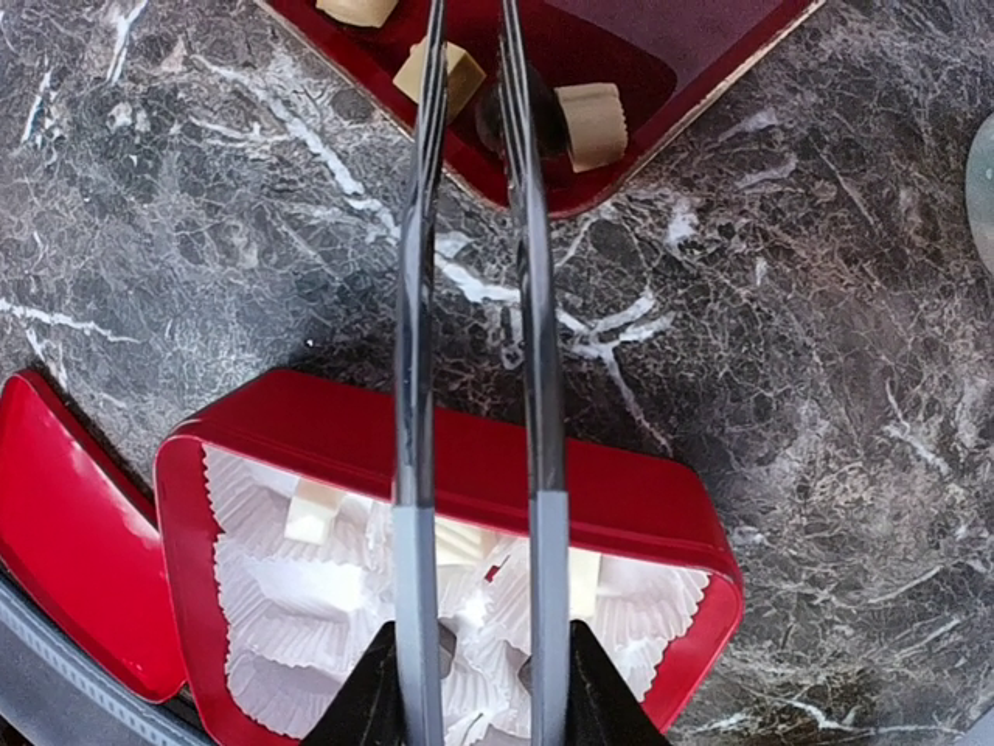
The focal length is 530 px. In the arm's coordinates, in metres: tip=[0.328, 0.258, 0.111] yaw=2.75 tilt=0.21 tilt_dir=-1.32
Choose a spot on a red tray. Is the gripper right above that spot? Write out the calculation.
Red tray: pixel (674, 55)
Spot straight below the gripper: (503, 540)
Gap right in the picture ≈ 0.049 m
Gap up in the picture ≈ 0.132 m
Picture right, in the arm's axes = (cos(yaw), sin(yaw)) = (cos(2.75), sin(2.75)) = (-0.924, 0.382)
Picture up, in the arm's axes = (-sin(yaw), cos(yaw)) = (-0.382, -0.924)
Move = gap right × picture right + gap up × picture up = 0.049 × (-0.924, 0.382) + 0.132 × (-0.382, -0.924) = (-0.096, -0.103) m
Goal = tip + move = (0.328, 0.258) + (-0.096, -0.103) = (0.232, 0.155) m
Distance to move = √((-0.096)² + (-0.103)²) = 0.141 m
Lined up (within 0.02 m)? 0.141 ≥ 0.02, so no
